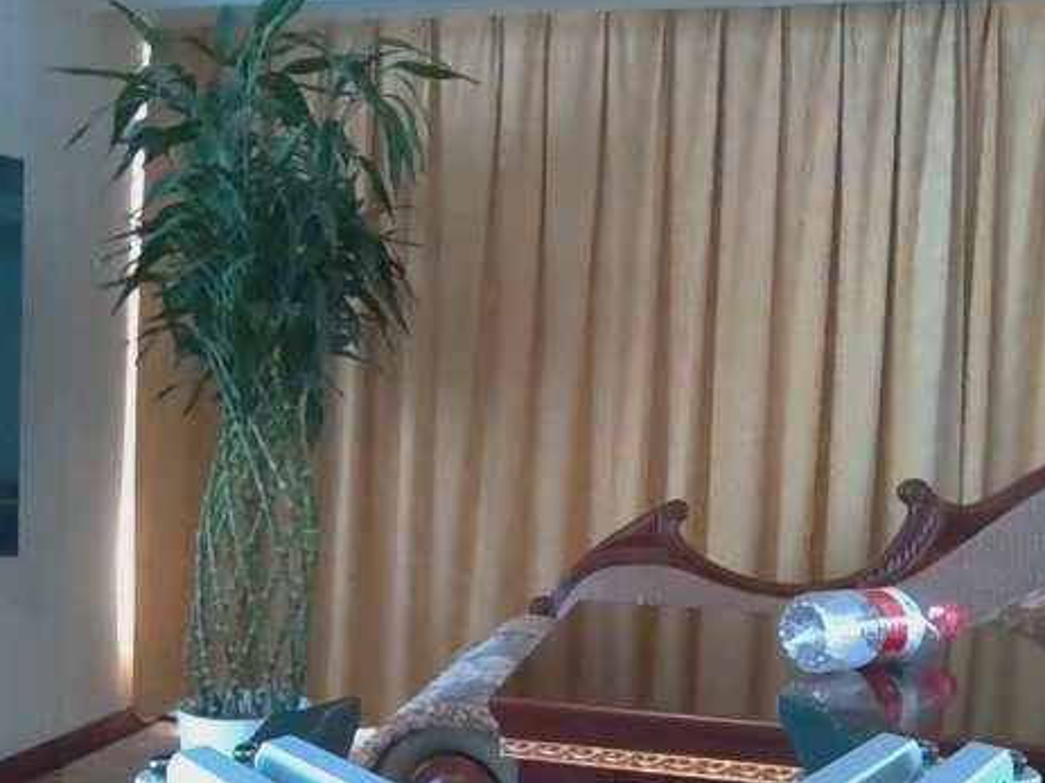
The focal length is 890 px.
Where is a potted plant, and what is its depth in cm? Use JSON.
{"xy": [280, 141], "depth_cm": 206.8}
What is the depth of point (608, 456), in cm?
273.2
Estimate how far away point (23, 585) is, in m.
2.499
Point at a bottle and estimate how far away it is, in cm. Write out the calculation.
Pixel: (831, 630)
Edges: (868, 588), (873, 663)
Apparent size = sqrt((873 - 868)^2 + (663 - 588)^2) = 75 px
Real size ≈ 6.0 cm
Distance from the camera = focal length * real size / apparent size = 890 * 6.0 / 75 = 71.2 cm
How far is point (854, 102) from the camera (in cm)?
256.3
